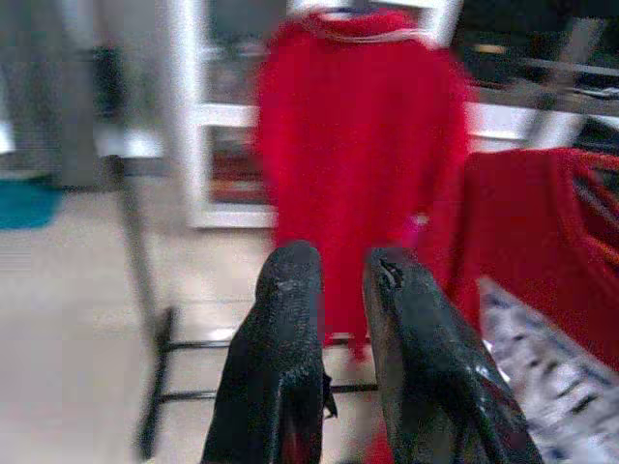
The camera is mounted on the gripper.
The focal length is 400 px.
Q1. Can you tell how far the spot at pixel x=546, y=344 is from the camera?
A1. 31.0 cm

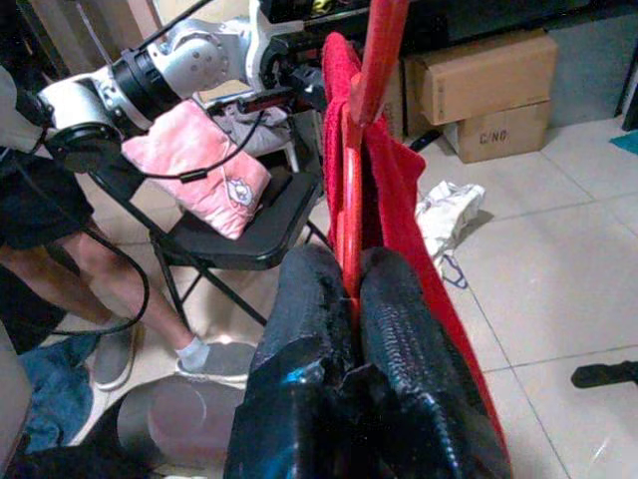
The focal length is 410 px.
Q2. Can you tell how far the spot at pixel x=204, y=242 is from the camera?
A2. 100.5 cm

